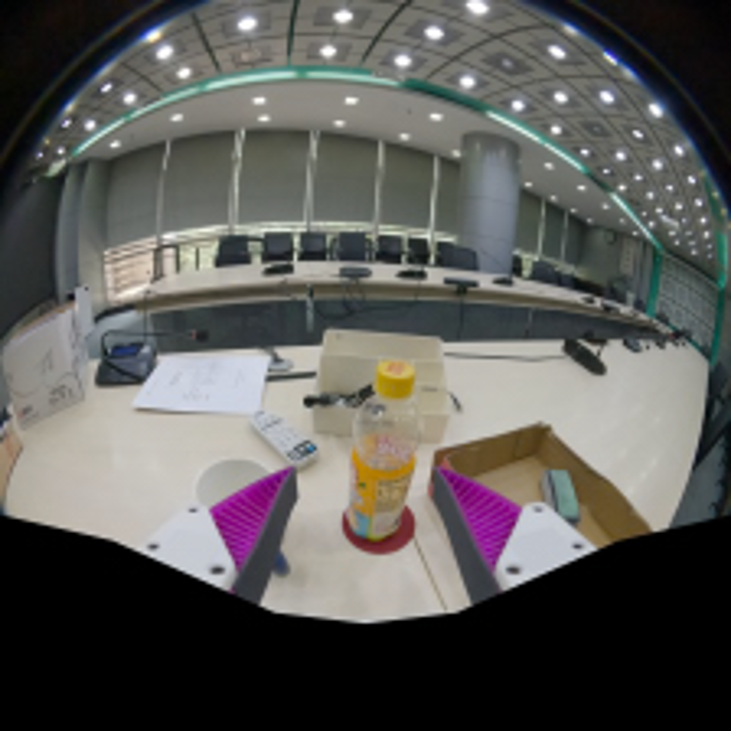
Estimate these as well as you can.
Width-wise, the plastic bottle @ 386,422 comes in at 5.2 centimetres.
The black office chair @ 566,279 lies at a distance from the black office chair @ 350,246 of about 360.6 centimetres.
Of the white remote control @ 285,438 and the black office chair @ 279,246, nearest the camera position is the white remote control.
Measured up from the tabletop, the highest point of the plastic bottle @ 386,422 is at 21.2 centimetres.
